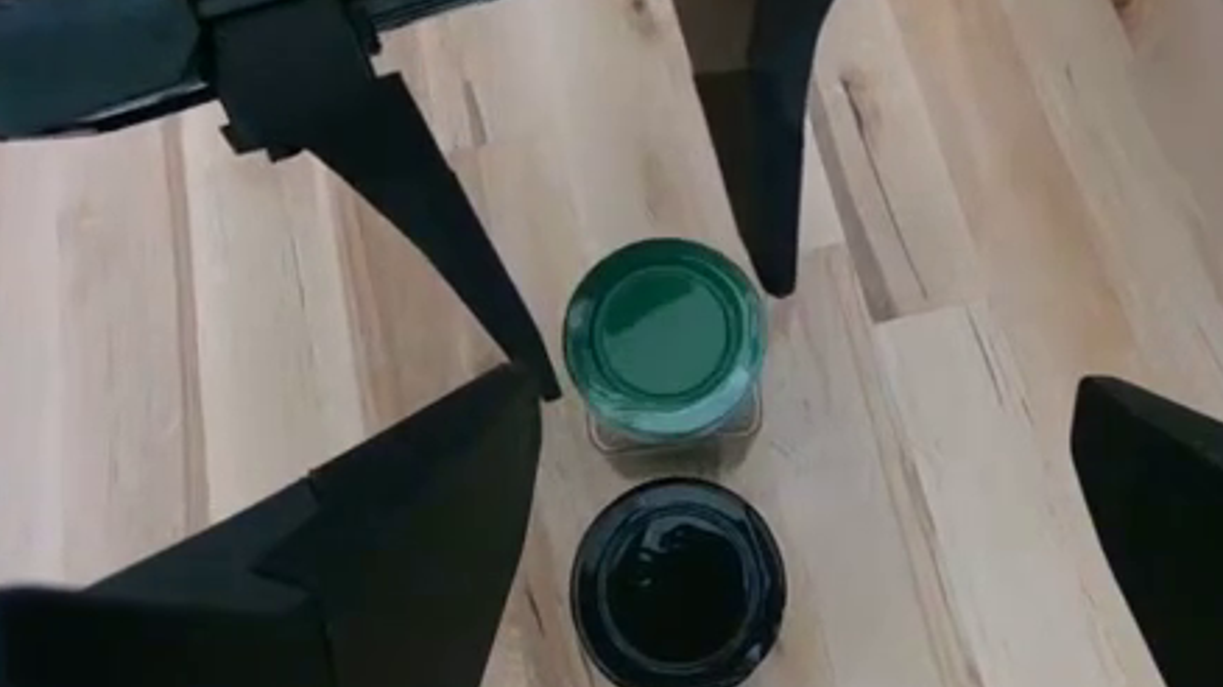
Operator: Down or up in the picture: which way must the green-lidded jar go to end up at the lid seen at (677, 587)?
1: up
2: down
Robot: 2
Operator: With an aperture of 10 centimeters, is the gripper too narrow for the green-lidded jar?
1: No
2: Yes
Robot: 1
